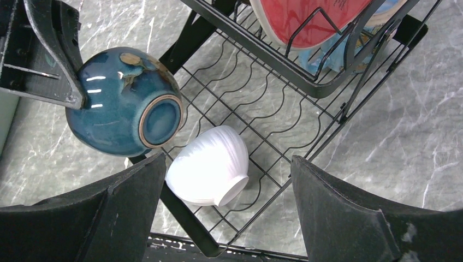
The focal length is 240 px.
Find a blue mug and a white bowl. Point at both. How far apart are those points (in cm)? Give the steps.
Blue mug: pixel (126, 123), depth ≈ 22.0 cm
White bowl: pixel (206, 177), depth ≈ 27.9 cm
Difference across the image ≈ 9.2 cm
Depth difference = 27.9 - 22.0 = 5.9 cm
Total distance = sqrt(difference across the image^2 + depth difference^2) = sqrt(9.2^2 + 5.9^2) = 10.9 cm
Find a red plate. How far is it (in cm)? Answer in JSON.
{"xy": [282, 15], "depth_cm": 11.3}
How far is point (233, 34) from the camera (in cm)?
15.9
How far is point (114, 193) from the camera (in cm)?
8.9
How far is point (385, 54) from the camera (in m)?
0.363
